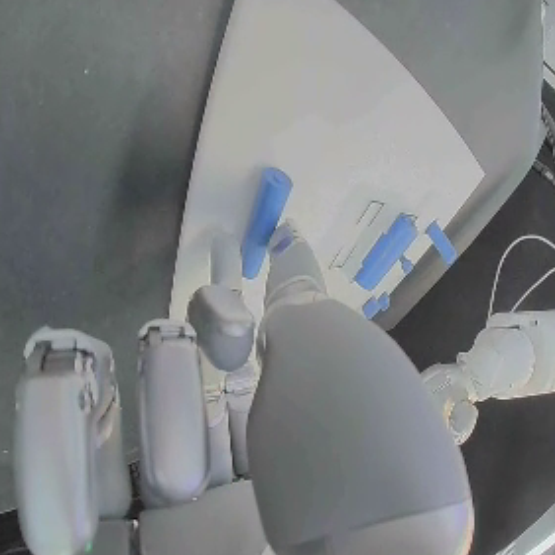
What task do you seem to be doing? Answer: Picking up a blue cylindrical piece
Can you measure the peg @ column 266, row 217 to point column 103, row 323? Measure in centimetres. Use a full sentence. Answer: Taking depth into account, the peg @ column 266, row 217 and point column 103, row 323 are 10.1 cm apart.
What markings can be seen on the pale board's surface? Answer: It has thin, dark rectangular outlines on it.
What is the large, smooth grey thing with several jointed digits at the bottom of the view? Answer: A robot hand
